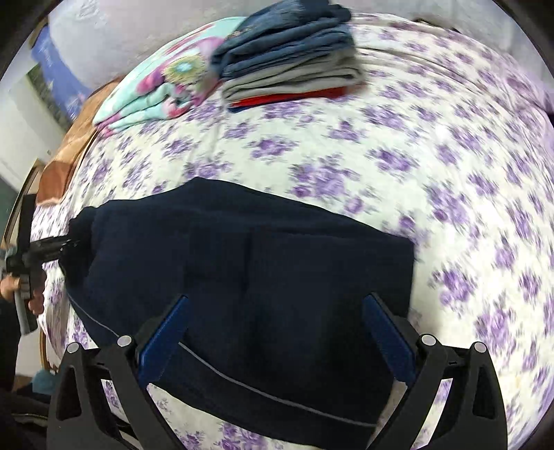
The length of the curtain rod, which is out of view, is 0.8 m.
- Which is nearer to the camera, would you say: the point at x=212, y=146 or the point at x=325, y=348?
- the point at x=325, y=348
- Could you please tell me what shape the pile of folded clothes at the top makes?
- It makes a roughly rectangular stack with soft, rounded edges.
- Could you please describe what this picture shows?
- A dark garment is spread out on a purple-and-white floral bedspread, with a stack of folded clothes and a colourful folded fabric behind it, while black and blue gripper fingers reach in from the bottom and another gripper is at the left edge.
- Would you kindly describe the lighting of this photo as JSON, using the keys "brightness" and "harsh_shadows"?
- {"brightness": "bright", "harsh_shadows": false}
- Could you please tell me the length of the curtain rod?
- The curtain rod is 0.8 m long.
